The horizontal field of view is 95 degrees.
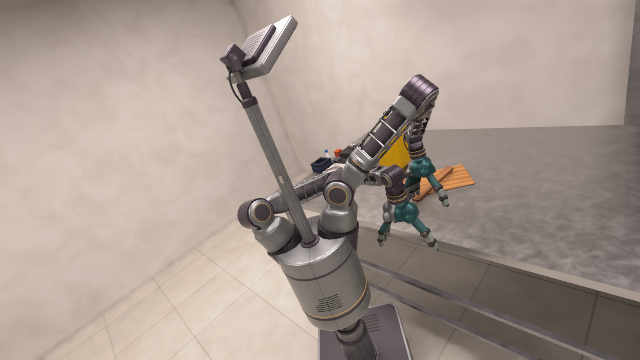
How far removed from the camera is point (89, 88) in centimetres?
314.7

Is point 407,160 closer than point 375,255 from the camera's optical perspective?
Yes

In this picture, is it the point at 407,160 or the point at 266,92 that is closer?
the point at 407,160

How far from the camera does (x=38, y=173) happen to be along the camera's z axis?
295.1 cm

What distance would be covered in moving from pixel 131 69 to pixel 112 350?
2.937m

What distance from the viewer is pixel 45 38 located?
9.475 ft

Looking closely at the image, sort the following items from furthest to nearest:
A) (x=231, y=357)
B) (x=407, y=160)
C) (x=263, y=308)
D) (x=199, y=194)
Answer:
(x=199, y=194), (x=263, y=308), (x=231, y=357), (x=407, y=160)

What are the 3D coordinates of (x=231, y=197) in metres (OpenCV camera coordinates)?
(-1.293, 0.256, 4.345)

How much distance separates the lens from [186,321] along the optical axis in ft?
9.349

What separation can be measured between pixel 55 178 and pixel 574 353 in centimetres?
442.4

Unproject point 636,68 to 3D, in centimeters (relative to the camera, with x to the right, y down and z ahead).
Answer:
(182.5, -64.3, 171.5)

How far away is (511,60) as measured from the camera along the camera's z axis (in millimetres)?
2261

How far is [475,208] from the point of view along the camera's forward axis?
60.89 inches

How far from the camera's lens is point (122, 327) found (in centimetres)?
309.6

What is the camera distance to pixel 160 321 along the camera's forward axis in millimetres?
2977

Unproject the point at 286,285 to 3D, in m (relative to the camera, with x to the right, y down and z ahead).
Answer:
(-0.318, 1.000, 2.821)

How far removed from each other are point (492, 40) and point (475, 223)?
162.2 centimetres

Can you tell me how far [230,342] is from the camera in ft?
8.043

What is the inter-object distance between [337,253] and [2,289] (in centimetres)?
361.5

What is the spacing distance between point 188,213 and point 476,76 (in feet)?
11.937

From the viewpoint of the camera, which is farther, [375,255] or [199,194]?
[199,194]

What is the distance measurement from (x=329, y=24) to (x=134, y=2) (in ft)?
7.237

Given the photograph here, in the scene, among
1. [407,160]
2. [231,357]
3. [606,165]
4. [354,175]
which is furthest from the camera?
[231,357]
